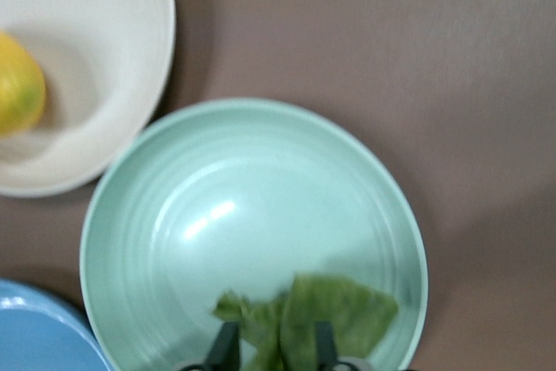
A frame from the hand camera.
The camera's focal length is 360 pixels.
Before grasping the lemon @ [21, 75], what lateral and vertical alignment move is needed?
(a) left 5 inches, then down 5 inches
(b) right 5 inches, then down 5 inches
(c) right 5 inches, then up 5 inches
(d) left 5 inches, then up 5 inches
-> (d)
